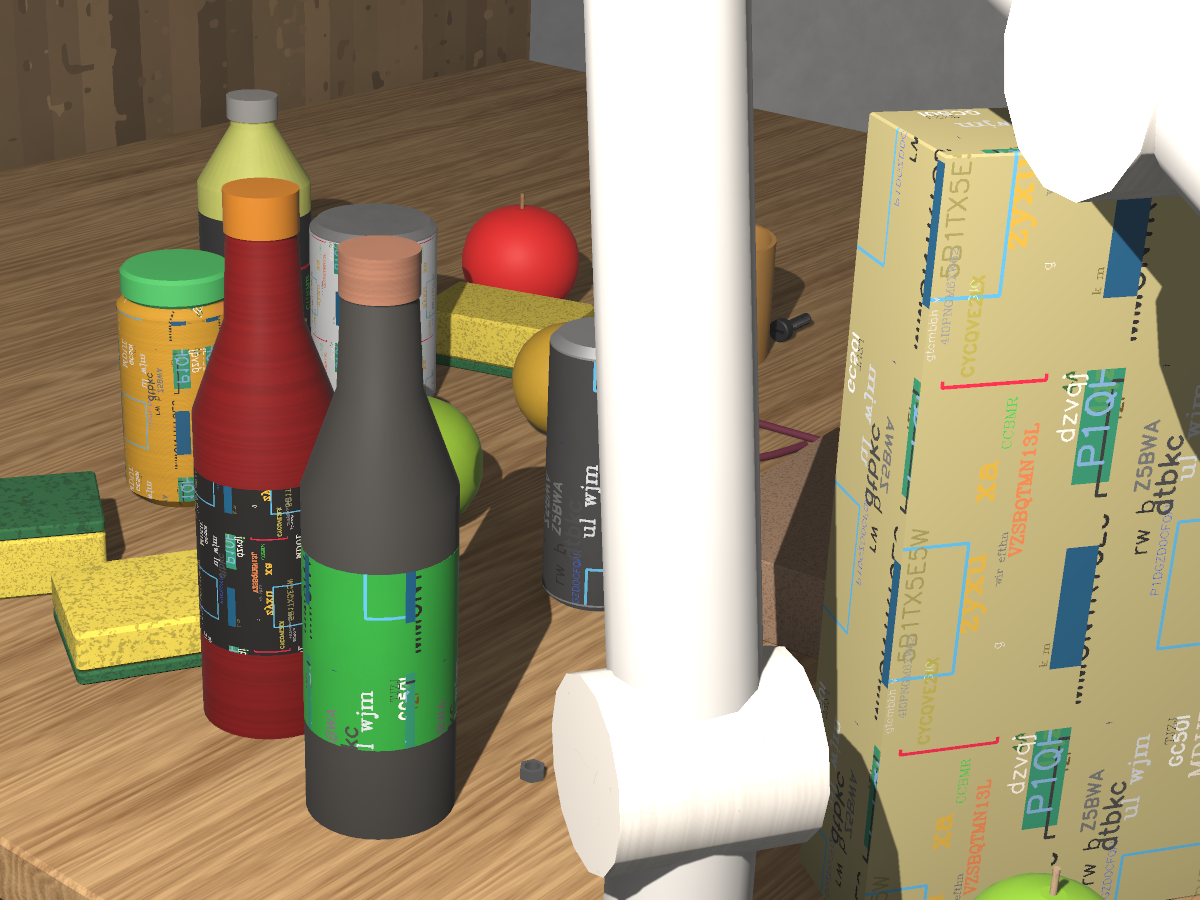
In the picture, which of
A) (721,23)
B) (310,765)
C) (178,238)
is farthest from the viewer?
(178,238)

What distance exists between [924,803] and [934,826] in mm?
12

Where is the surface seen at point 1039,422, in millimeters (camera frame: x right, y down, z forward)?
(145, -9, 669)

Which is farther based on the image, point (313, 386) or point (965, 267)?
point (313, 386)

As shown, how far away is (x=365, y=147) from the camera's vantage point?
5.756 feet

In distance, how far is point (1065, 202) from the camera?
0.64m

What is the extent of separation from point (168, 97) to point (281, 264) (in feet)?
3.35

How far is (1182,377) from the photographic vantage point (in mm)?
679

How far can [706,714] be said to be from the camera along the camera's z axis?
0.61 meters

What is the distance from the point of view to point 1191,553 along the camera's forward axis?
2.327 feet

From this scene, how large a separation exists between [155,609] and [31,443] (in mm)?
269

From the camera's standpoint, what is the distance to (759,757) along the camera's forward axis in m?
0.61

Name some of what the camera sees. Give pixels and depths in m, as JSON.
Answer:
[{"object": "bolt", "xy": [787, 327], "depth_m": 1.329}, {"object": "bottle", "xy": [380, 567], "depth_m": 0.742}]

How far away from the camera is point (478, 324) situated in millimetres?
1250

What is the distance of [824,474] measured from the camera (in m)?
1.03

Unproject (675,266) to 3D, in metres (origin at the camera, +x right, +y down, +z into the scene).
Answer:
(0.022, -0.053, 0.584)

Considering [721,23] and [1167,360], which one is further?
[1167,360]

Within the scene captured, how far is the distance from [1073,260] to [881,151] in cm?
7.2
